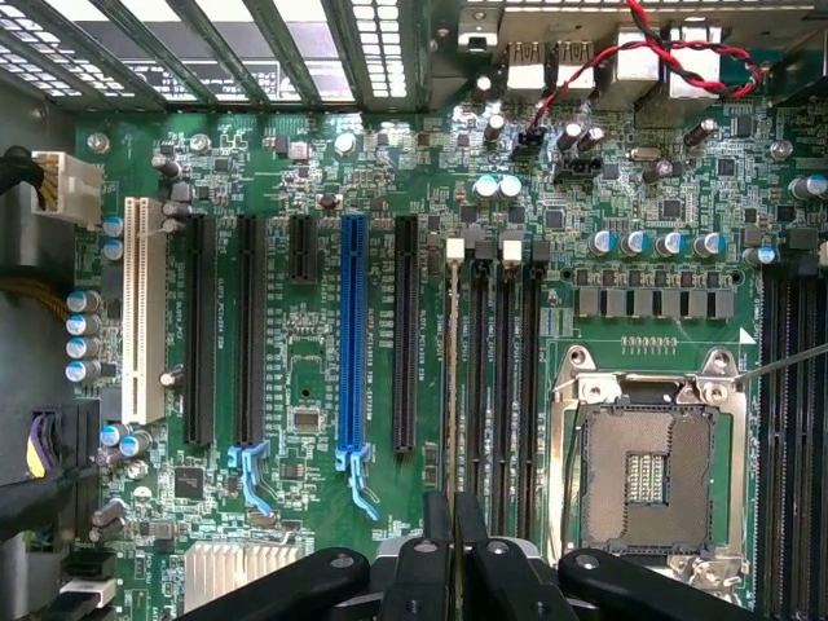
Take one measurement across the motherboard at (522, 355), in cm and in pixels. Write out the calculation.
Real span ≈ 28.1 cm
Edge pixels: (70, 366), (789, 350)
Apparent span = √((789 − 70)² + (366 − 350)²) = 719 px
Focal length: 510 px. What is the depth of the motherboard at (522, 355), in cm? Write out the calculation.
Depth = focal length × real span / apparent span = 510 × 28.1 / 719 = 19.9 cm
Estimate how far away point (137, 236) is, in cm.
19.0
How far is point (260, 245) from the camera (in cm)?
20.3
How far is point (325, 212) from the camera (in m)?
0.203
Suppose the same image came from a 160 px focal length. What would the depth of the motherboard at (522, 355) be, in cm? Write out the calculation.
Depth = focal length × real span / apparent span = 160 × 28.1 / 719 = 6.3 cm
